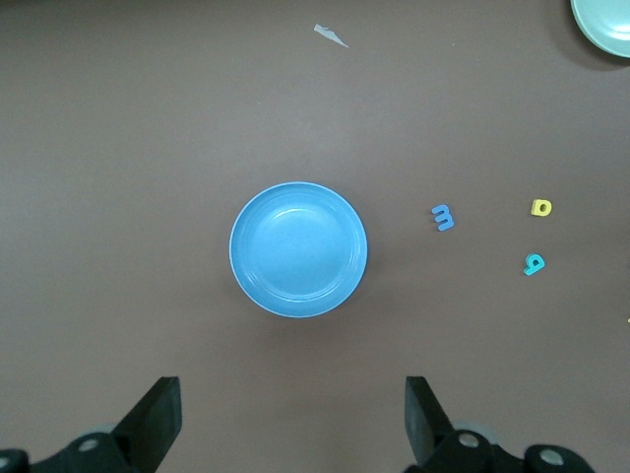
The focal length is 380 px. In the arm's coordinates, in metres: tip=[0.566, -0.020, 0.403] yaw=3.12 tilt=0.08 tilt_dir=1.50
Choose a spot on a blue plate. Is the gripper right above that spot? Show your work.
Blue plate: pixel (298, 241)
Going straight down, the gripper lands at: (312, 237)
Error right in the picture ~ -0.020 m
Error up in the picture ~ -0.005 m
Picture right, in the arm's axes = (cos(yaw), sin(yaw)) = (cos(3.12), sin(3.12)) = (-1.000, 0.022)
Picture up, in the arm's axes = (-sin(yaw), cos(yaw)) = (-0.022, -1.000)
Move = error right * picture right + error up * picture up = -0.020 * (-1.000, 0.022) + (-0.005) * (-0.022, -1.000) = (0.020, 0.005) m
Goal = tip + move = (0.566, -0.020) + (0.020, 0.005) = (0.586, -0.015) m
Distance to move = sqrt(0.020**2 + 0.005**2) = 0.021 m
Lined up (within 0.02 m)? 0.021 >= 0.02, so no
